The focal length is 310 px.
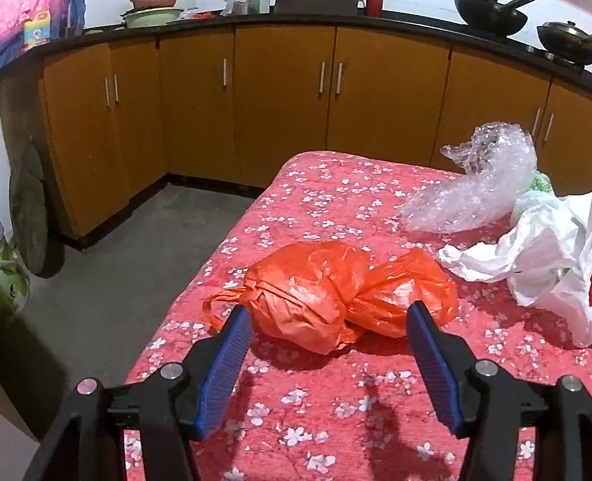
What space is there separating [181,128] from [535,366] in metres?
1.414

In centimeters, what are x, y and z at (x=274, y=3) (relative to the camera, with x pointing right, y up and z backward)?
(-14.9, 121.0, -125.2)

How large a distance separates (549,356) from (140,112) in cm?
142.2

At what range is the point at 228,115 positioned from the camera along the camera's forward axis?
3.764 feet

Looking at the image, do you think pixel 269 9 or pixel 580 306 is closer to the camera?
pixel 580 306

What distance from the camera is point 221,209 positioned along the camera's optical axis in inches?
51.78

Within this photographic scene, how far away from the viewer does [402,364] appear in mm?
170

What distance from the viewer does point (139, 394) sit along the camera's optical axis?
0.072 meters

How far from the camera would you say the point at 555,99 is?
2.302 feet

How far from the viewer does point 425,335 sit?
0.091 meters

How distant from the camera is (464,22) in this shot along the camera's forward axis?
1.060 meters

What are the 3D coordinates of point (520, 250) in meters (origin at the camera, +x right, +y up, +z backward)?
(0.149, -0.008, -0.167)

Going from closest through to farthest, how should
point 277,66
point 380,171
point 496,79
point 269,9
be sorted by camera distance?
1. point 380,171
2. point 496,79
3. point 277,66
4. point 269,9

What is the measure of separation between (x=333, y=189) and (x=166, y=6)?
1.707 m

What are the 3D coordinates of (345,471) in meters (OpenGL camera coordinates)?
(0.020, -0.113, -0.119)

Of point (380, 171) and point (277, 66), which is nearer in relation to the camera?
point (380, 171)

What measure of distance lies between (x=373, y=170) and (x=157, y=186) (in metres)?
1.303

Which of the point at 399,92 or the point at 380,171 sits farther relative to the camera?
the point at 399,92

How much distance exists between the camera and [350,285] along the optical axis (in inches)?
6.37

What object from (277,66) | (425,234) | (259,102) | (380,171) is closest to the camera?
(425,234)

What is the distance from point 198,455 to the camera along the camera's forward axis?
12.3 cm

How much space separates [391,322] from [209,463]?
0.401 ft

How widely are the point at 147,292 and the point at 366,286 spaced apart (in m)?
0.931
